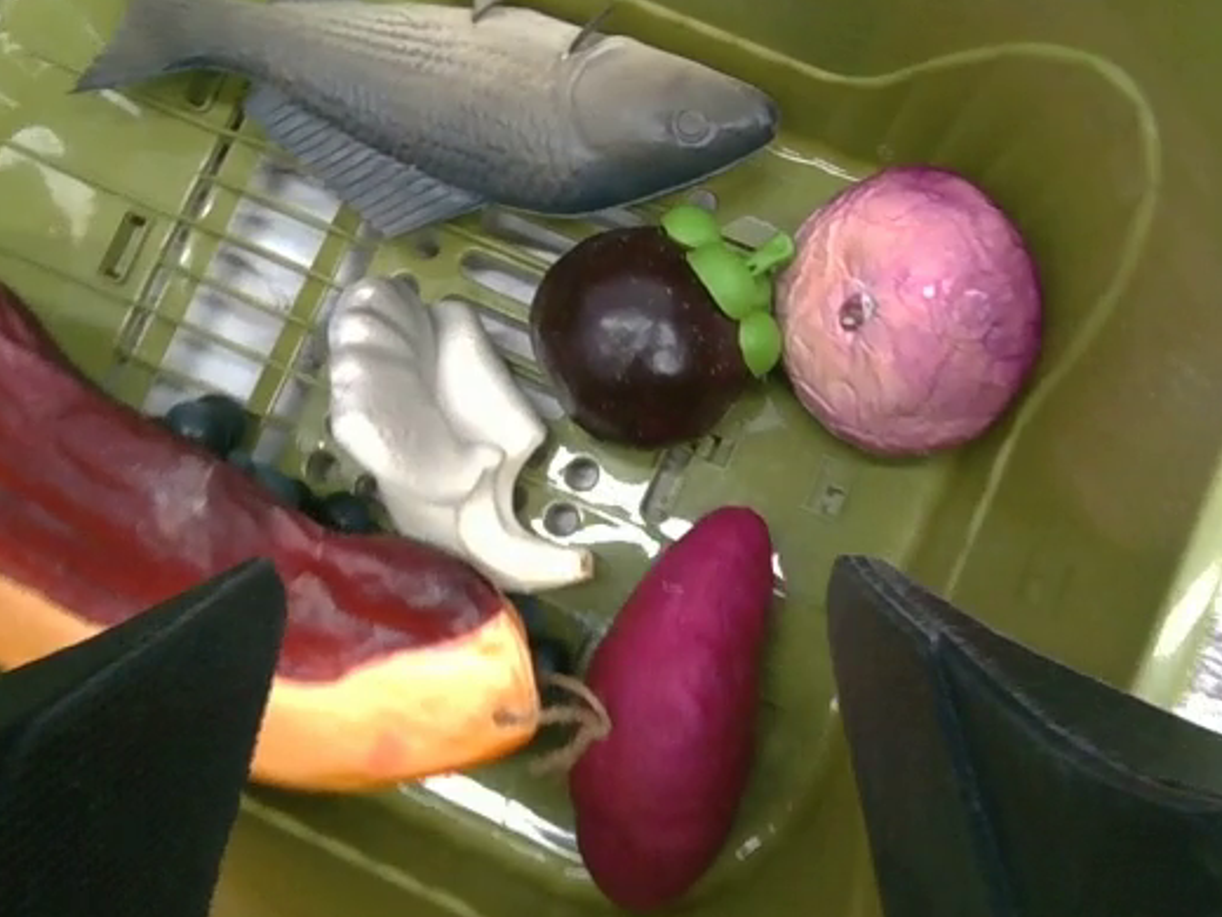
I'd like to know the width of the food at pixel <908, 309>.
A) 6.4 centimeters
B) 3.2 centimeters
A)
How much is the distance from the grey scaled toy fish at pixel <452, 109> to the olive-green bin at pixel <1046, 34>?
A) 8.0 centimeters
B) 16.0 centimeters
B)
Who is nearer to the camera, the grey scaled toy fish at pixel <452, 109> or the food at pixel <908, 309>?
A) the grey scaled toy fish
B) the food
B)
